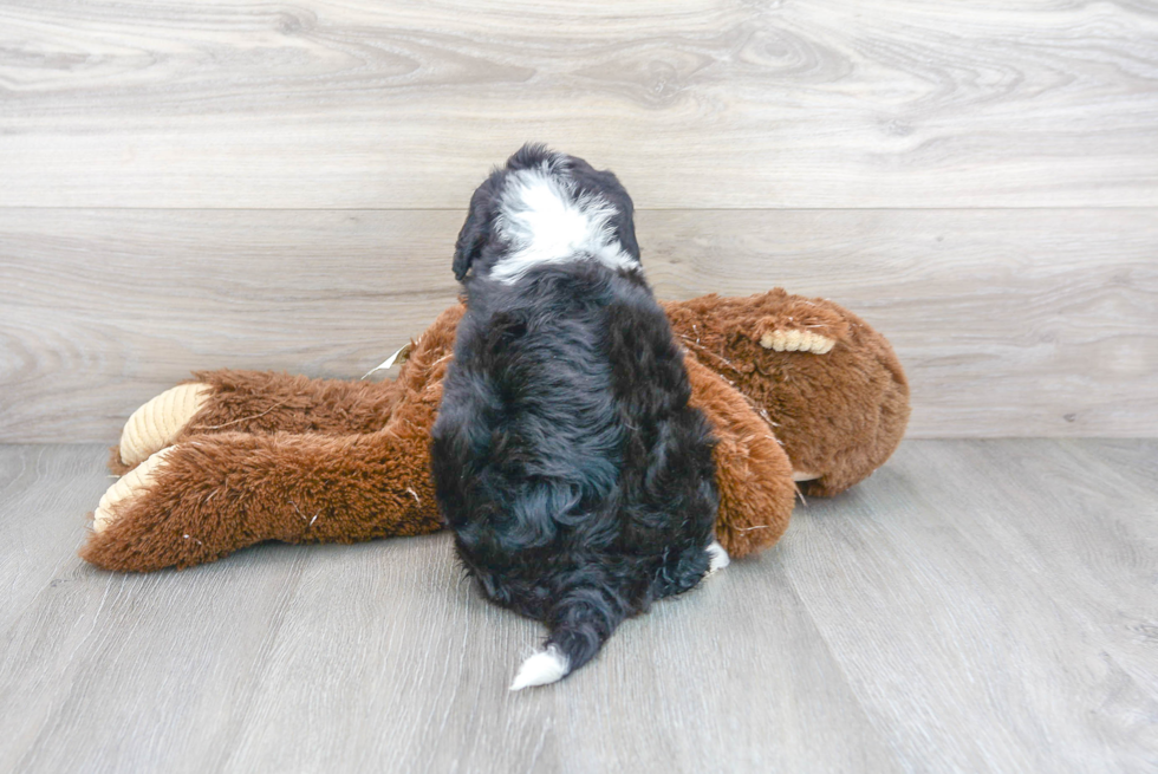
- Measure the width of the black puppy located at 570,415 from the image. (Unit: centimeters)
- Looks like 13.9 centimeters.
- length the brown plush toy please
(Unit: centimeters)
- I'd guess 49.7 centimeters.
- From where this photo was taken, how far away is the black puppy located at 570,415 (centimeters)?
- It's about 57.4 centimeters away.
